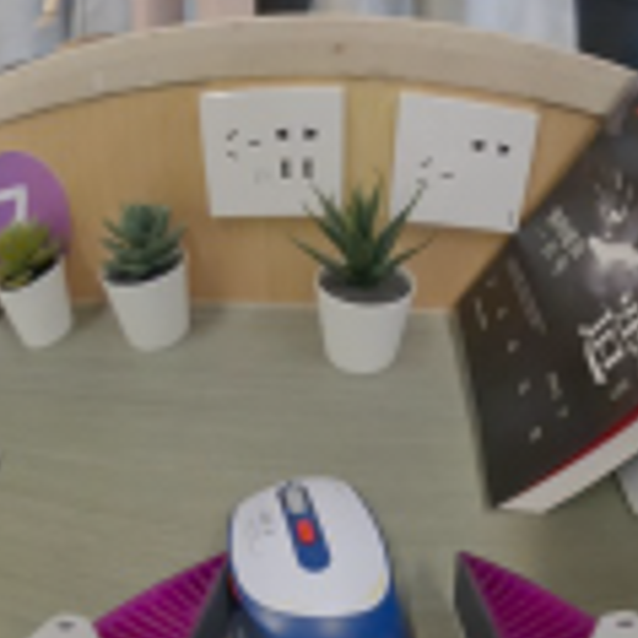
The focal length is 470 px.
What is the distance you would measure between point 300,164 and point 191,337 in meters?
0.141

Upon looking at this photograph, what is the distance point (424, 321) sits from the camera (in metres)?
0.342

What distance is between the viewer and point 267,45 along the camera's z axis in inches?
9.77

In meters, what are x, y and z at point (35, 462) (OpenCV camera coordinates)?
(-0.172, 0.080, 0.237)

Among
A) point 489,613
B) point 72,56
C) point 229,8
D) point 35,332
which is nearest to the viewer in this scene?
point 489,613

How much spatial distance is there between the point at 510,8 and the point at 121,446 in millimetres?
686

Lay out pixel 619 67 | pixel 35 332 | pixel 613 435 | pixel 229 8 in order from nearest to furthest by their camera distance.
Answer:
1. pixel 613 435
2. pixel 619 67
3. pixel 229 8
4. pixel 35 332

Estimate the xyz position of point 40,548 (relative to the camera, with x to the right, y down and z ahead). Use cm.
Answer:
(-14.7, 11.3, 19.2)

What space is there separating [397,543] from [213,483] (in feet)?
0.323

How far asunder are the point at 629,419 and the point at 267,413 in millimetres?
193

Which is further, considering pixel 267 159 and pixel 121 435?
pixel 267 159

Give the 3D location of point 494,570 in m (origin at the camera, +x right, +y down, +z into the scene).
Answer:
(0.055, 0.077, 0.125)

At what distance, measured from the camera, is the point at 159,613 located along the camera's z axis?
105 millimetres

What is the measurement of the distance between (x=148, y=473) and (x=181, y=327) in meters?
0.115

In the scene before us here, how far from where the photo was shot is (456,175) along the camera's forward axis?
281 millimetres

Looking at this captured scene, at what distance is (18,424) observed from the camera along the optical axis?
10.28 inches

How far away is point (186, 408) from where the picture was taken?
274mm

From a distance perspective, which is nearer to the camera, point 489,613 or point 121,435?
point 489,613

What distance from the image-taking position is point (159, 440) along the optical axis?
254 millimetres

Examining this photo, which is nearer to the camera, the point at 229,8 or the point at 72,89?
the point at 72,89

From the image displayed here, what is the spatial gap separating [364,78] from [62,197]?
23.2 cm

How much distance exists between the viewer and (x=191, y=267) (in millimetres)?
344

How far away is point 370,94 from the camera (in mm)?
262
